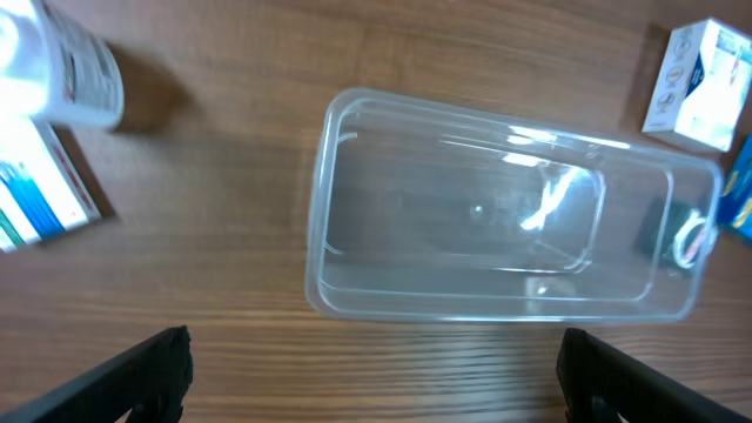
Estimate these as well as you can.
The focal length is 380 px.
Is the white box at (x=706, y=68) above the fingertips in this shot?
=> yes
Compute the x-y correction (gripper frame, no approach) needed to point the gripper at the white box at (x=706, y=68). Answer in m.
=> right by 0.309 m and up by 0.037 m
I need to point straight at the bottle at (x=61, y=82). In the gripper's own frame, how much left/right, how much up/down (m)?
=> left by 0.151 m and up by 0.048 m
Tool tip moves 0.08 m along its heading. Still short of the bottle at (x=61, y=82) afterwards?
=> yes
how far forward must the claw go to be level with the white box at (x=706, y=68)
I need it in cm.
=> 30.7 cm
